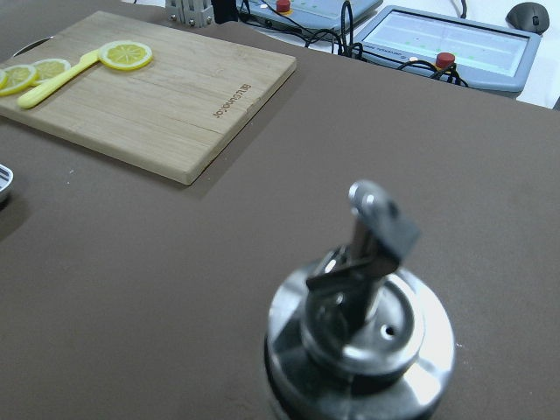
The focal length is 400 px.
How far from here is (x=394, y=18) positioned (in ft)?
2.595

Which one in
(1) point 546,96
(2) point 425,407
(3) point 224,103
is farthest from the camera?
(1) point 546,96

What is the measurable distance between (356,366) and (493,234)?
0.289 meters

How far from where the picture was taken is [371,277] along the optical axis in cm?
9.1

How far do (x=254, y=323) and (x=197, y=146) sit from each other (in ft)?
0.612

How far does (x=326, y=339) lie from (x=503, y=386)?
8.56 inches

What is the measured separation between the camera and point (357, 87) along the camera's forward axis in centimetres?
49.2

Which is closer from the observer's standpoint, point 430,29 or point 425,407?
point 425,407

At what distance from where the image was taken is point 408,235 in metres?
0.086

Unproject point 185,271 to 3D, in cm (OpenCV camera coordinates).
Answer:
(-7.5, 4.9, 31.6)

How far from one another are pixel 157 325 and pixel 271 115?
10.30 inches

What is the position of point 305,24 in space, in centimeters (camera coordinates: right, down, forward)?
(4.7, -35.3, 77.3)

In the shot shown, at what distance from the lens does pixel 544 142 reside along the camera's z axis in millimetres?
419

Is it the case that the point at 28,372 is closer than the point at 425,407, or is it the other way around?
the point at 425,407

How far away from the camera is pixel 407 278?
118 millimetres

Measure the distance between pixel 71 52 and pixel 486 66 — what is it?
2.051 feet

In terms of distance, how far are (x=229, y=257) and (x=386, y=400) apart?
236 millimetres

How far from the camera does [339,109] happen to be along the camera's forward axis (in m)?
0.460

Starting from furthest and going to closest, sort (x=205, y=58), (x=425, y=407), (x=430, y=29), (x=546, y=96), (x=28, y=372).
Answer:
(x=430, y=29) → (x=546, y=96) → (x=205, y=58) → (x=28, y=372) → (x=425, y=407)

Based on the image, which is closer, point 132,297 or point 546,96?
point 132,297

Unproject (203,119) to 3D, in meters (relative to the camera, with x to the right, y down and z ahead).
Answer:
(-0.081, -0.093, 0.421)

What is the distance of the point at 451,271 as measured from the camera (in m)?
0.315

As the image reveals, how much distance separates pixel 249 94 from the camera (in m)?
0.452
